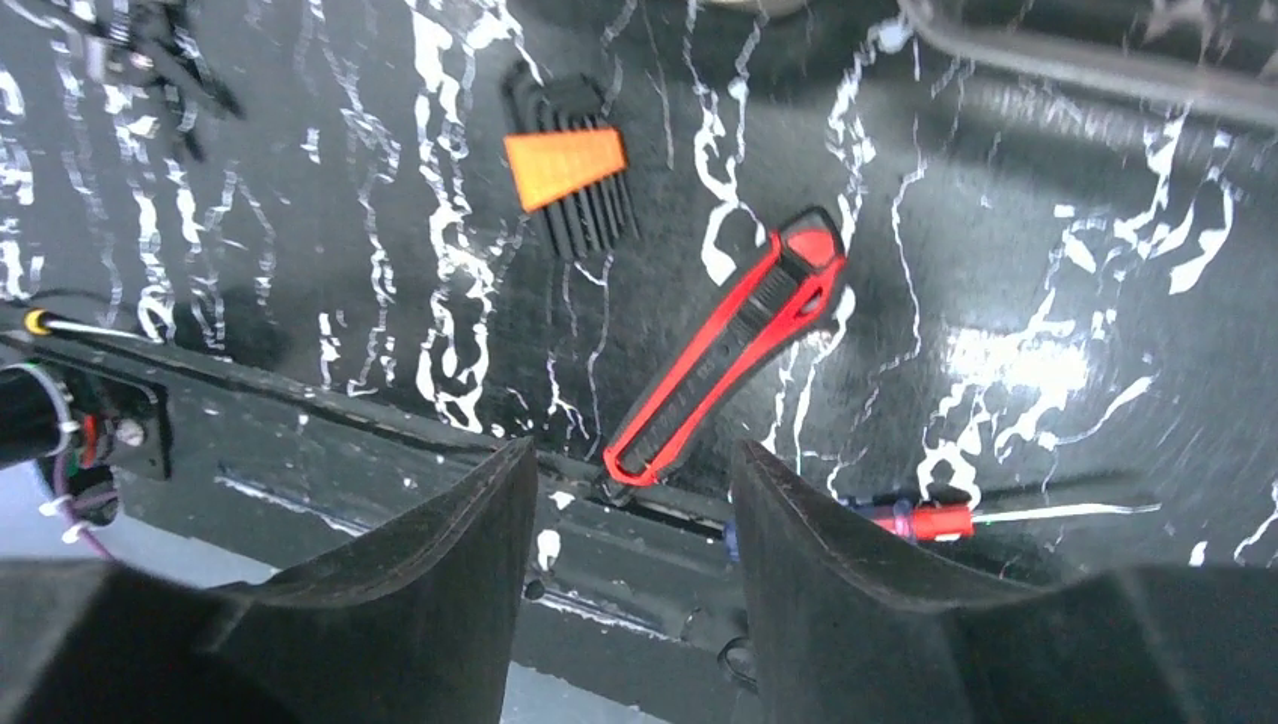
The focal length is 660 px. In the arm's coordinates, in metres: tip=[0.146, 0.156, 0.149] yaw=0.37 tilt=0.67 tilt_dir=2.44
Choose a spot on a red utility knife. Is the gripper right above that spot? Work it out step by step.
Red utility knife: pixel (724, 350)
Spot straight below the gripper: (728, 326)
Gap right in the picture ≈ -0.002 m
Gap up in the picture ≈ -0.011 m
Picture right, in the arm's axes = (cos(yaw), sin(yaw)) = (cos(0.37), sin(0.37)) = (0.932, 0.362)
Picture up, in the arm's axes = (-sin(yaw), cos(yaw)) = (-0.362, 0.932)
Move = gap right × picture right + gap up × picture up = -0.002 × (0.932, 0.362) + (-0.011) × (-0.362, 0.932) = (0.002, -0.011) m
New position = tip + move = (0.146, 0.156) + (0.002, -0.011) = (0.148, 0.145) m
Distance to move = √(0.002² + (-0.011)²) = 0.011 m
Lined up (within 0.02 m)? 0.011 < 0.02, so yes
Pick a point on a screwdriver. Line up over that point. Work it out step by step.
Screwdriver: pixel (965, 521)
Spot straight below the gripper: (728, 326)
Gap right in the picture ≈ 0.097 m
Gap up in the picture ≈ -0.072 m
Picture right, in the arm's axes = (cos(yaw), sin(yaw)) = (cos(0.37), sin(0.37)) = (0.932, 0.362)
Picture up, in the arm's axes = (-sin(yaw), cos(yaw)) = (-0.362, 0.932)
Move = gap right × picture right + gap up × picture up = 0.097 × (0.932, 0.362) + (-0.072) × (-0.362, 0.932) = (0.116, -0.032) m
New position = tip + move = (0.146, 0.156) + (0.116, -0.032) = (0.262, 0.124) m
Distance to move = √(0.116² + (-0.032)²) = 0.120 m
Lined up before moving (within 0.02 m)? 0.120 ≥ 0.02, so no
